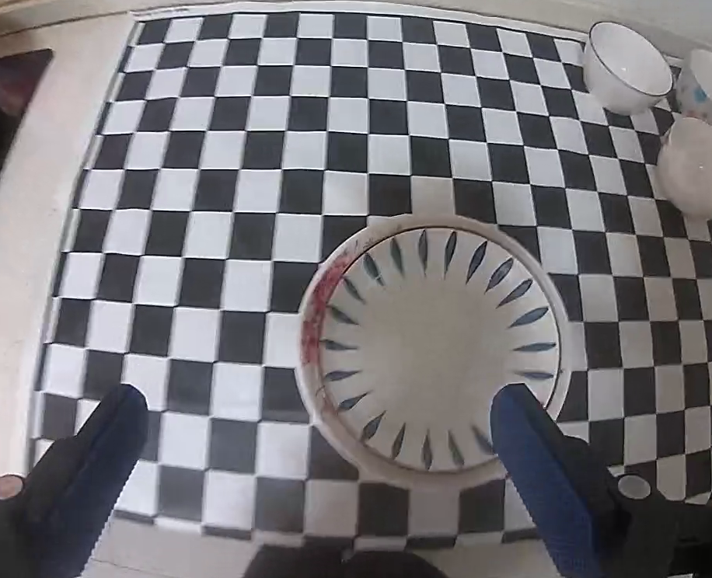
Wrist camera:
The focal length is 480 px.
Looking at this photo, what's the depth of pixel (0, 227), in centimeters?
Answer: Approximately 38.8 cm.
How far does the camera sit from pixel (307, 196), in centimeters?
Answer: Approximately 41.3 cm.
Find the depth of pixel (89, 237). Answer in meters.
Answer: Approximately 0.391 m.
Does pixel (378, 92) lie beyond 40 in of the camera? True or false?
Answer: False.
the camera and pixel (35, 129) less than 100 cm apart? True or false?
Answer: True.
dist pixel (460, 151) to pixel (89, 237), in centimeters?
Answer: Approximately 36.2 cm.
